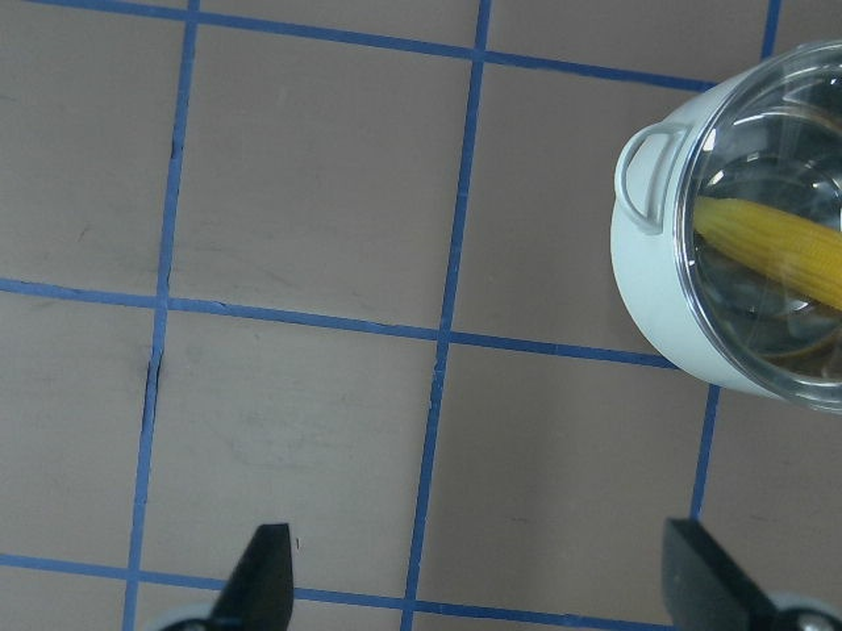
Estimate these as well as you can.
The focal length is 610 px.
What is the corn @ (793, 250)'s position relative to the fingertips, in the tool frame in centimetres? right 25.1 cm, then up 7.6 cm, then forward 28.2 cm
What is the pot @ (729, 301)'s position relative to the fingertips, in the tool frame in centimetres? right 22.2 cm, then up 3.7 cm, then forward 31.3 cm
